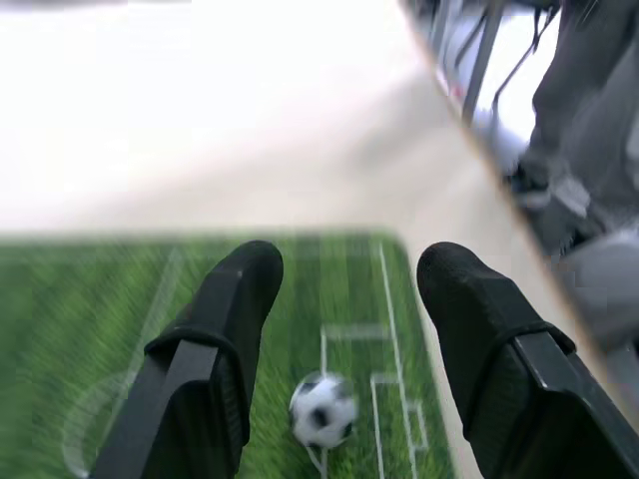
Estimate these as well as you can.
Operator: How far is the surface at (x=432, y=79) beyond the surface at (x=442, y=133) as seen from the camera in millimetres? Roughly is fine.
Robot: 66mm
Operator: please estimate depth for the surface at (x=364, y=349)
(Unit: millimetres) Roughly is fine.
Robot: 162mm
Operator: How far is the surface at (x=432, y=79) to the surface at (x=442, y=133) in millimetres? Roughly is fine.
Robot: 96mm
